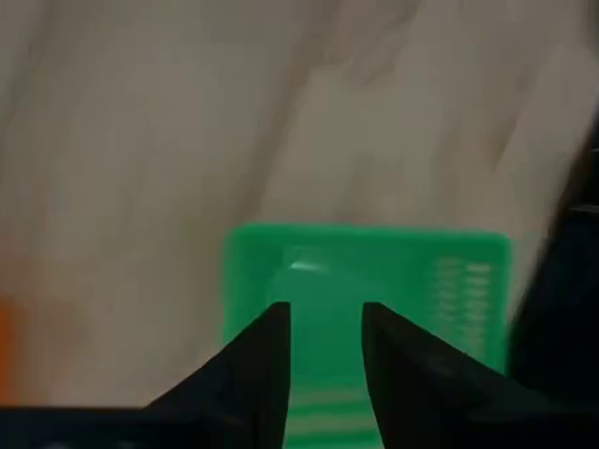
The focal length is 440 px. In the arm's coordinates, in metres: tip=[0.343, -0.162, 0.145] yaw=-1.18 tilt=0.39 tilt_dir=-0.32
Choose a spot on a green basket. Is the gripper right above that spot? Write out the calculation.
Green basket: pixel (325, 268)
Spot straight below the gripper: (240, 264)
Offset right in the picture: about 0.055 m
Offset up in the picture: about -0.004 m
Picture right, in the arm's axes = (cos(yaw), sin(yaw)) = (cos(-1.18), sin(-1.18)) = (0.381, -0.925)
Picture up, in the arm's axes = (-sin(yaw), cos(yaw)) = (0.925, 0.381)
Move = offset right * picture right + offset up * picture up = 0.055 * (0.381, -0.925) + (-0.004) * (0.925, 0.381) = (0.017, -0.052) m
Goal = tip + move = (0.343, -0.162) + (0.017, -0.052) = (0.360, -0.214) m
Length of the move = sqrt(0.017^2 + (-0.052)^2) = 0.055 m
Lined up (within 0.02 m)? 0.055 >= 0.02, so no
